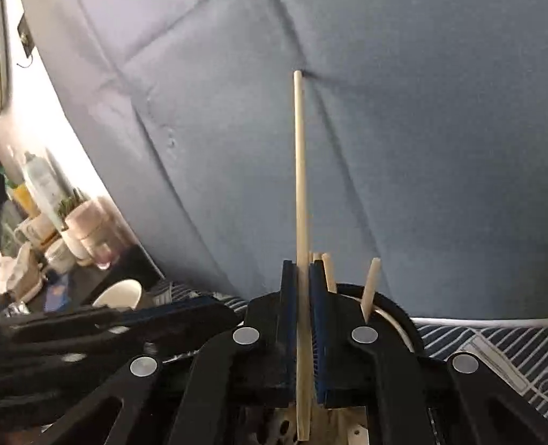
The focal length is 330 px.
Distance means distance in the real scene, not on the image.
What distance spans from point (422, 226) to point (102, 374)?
0.21 metres

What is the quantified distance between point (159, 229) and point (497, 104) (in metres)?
0.40

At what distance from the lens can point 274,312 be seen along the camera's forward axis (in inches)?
3.64

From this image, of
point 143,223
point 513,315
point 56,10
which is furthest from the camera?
point 143,223

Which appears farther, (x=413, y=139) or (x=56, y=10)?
(x=56, y=10)

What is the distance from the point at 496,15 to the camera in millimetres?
108

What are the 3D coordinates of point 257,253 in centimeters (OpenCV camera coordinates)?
(-1.7, 3.1, 33.7)

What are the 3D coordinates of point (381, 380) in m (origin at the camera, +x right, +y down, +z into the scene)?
(0.023, 0.036, 0.065)

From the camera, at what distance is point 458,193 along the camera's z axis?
185mm

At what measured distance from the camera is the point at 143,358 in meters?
0.07

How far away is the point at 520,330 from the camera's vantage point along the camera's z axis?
0.22 metres

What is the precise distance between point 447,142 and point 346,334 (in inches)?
5.45

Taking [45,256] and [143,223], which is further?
[45,256]

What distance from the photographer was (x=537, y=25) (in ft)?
0.32

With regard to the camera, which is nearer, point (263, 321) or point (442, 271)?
point (263, 321)

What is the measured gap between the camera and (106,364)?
0.306 ft

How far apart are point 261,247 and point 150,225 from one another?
7.45 inches

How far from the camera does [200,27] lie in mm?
195

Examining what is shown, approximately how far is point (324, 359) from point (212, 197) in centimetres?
25.2

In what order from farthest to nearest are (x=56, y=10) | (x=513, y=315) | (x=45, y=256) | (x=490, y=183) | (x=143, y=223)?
(x=45, y=256)
(x=143, y=223)
(x=56, y=10)
(x=513, y=315)
(x=490, y=183)

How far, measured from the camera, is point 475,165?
166mm

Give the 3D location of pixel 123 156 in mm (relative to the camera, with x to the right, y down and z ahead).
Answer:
(-181, -74, 359)
